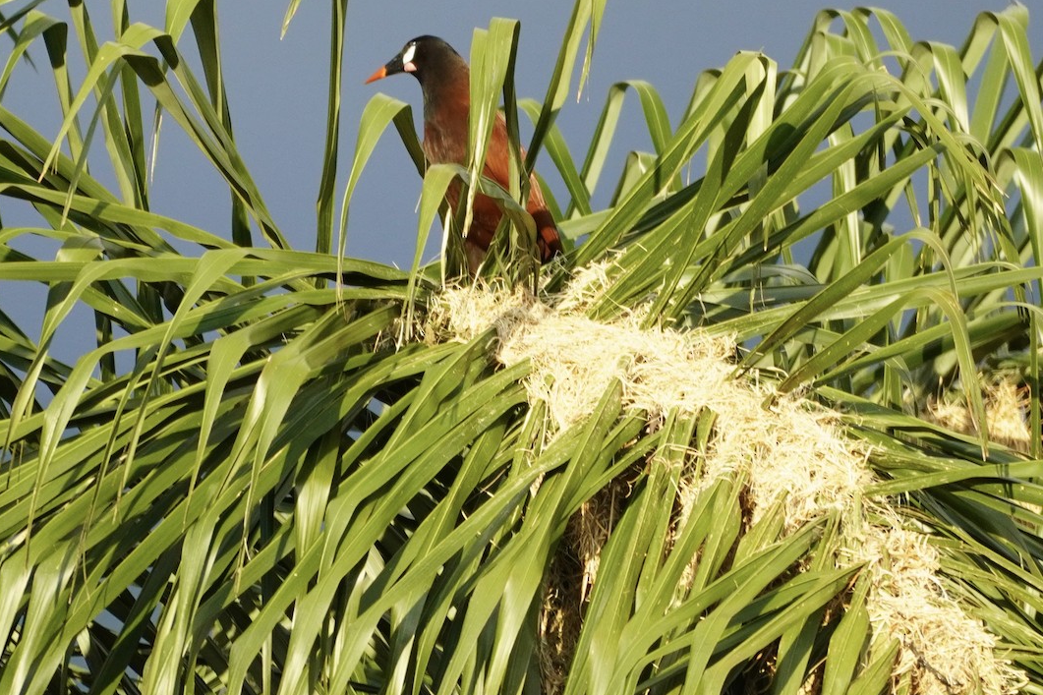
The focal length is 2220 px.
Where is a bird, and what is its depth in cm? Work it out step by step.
Position in the image: (455, 139)
Endpoints: (408, 41), (541, 260)
Span in pixels = √((541 - 408)² + (260 - 41)²) = 256 px
Real span ≈ 35.0 cm
Depth = focal length · real span / span in pixels = 2220 · 35.0 / 256 = 303.5 cm
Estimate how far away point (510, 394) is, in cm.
219.7
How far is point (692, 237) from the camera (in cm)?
221.2
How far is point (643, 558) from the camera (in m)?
2.091
